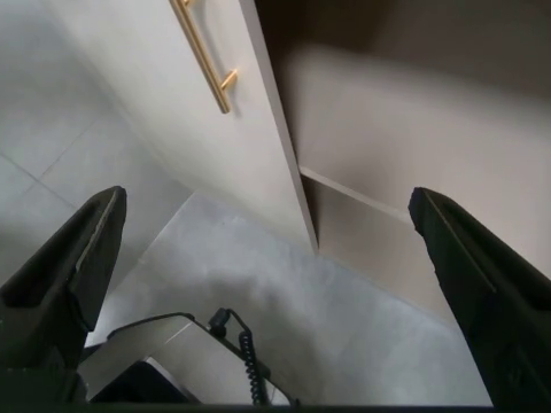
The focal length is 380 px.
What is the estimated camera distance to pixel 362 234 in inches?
32.16

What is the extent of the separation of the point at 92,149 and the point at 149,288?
0.402 metres

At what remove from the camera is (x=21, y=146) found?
0.636 metres

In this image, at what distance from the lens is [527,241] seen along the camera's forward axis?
44.1 centimetres

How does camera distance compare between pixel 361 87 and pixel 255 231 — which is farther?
pixel 255 231

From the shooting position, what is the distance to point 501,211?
461mm

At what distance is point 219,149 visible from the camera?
2.106ft

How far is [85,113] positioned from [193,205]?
0.400 meters

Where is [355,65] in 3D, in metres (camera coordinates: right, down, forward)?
(0.119, -0.212, 0.574)

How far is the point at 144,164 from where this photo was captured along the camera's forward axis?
87.0cm

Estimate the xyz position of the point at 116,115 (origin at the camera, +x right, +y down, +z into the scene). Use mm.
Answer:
(-330, -190, 750)

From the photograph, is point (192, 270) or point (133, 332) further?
point (192, 270)

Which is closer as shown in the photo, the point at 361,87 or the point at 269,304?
the point at 361,87

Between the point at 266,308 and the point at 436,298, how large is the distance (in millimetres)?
361

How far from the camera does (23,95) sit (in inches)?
23.97

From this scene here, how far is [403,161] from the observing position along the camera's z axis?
514mm

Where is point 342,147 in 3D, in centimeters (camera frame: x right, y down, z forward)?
(9.5, -8.4, 54.2)

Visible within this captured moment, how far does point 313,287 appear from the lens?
0.876m

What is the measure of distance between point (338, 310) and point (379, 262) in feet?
0.495

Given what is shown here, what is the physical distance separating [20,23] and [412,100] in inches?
23.71

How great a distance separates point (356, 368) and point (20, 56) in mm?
848
